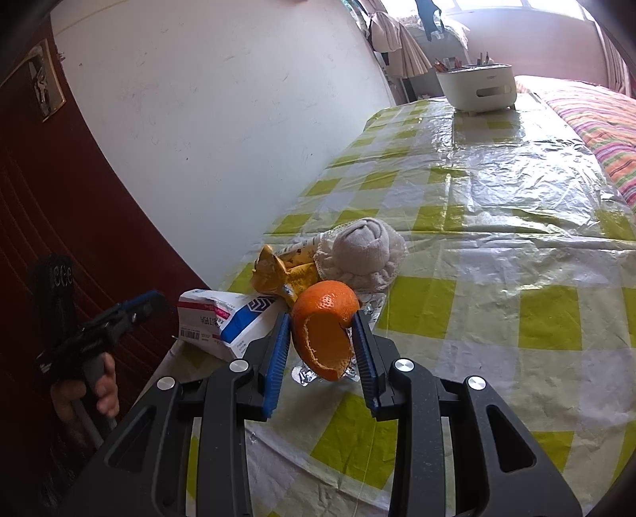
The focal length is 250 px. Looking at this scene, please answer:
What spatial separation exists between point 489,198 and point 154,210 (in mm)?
578

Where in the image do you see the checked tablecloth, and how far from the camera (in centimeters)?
[477,239], 19.7 centimeters

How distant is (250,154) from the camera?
58.7 centimetres

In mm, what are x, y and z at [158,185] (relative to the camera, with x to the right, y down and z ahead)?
(-345, -162, 418)

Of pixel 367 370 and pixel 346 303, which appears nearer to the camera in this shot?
pixel 367 370

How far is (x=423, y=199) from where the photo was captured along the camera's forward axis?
0.28 m

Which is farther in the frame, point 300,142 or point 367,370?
point 300,142

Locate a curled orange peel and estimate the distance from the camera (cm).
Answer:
[326, 318], 11.5 cm

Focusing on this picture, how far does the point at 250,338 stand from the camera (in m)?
0.20

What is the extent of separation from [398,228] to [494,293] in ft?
0.44

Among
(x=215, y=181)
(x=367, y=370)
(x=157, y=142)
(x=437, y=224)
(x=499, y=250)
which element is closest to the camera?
(x=367, y=370)

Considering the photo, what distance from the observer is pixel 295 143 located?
27.62 inches

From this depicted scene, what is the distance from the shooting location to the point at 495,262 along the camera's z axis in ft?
0.56

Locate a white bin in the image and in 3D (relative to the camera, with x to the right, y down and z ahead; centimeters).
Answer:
(477, 88), at (36.1, -39.8, 36.3)

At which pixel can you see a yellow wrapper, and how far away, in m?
(278,275), 0.219 m

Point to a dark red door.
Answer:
[80,199]

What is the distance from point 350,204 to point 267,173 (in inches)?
15.05

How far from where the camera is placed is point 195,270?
0.51 metres

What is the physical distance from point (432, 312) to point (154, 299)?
236 millimetres

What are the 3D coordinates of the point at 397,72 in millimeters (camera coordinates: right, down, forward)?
(526, -1283, 1226)

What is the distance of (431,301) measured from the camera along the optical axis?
17.9cm

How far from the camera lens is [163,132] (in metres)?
0.40

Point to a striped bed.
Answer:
(596,119)
